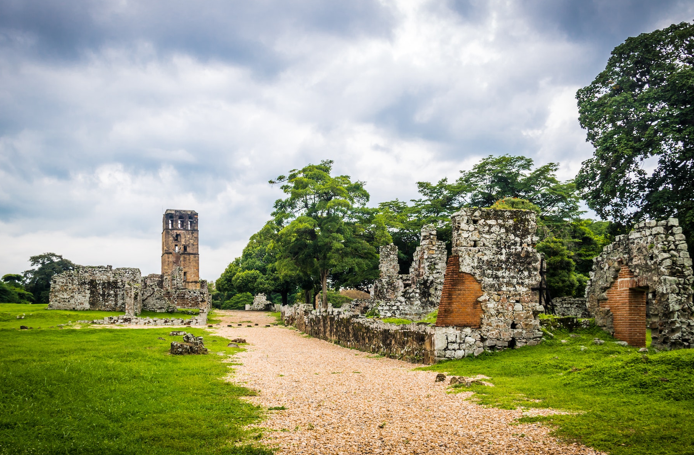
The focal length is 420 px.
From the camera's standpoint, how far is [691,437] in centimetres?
509

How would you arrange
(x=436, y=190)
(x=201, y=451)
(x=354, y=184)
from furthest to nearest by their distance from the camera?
(x=436, y=190)
(x=354, y=184)
(x=201, y=451)

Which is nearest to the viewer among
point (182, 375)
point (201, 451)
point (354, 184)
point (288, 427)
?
point (201, 451)

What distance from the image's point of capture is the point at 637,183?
74.3ft

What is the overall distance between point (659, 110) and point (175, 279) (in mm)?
41734

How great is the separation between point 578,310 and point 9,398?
27.6 meters

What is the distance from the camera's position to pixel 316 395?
8.88m

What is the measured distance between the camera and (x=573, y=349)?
1121cm

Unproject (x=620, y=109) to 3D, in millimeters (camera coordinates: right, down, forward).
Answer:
(14237, -6158, 21761)

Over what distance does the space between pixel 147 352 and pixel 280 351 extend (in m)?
5.23

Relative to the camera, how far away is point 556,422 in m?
6.12

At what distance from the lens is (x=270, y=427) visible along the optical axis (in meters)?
6.48

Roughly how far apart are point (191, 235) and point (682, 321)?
2935 inches

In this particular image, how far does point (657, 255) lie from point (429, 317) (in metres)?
8.94

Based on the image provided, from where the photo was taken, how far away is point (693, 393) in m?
6.63

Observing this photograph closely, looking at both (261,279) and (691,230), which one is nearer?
(691,230)

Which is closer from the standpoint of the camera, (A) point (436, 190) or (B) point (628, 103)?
(B) point (628, 103)

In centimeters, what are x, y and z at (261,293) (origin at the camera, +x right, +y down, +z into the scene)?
(-1179, 915, 5862)

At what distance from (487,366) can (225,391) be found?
21.5 ft

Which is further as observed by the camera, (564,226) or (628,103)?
(564,226)

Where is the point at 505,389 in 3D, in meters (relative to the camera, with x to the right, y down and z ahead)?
(3.19, 3.26, 8.51)

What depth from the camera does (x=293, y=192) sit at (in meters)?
30.6

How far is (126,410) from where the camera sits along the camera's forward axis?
6748mm
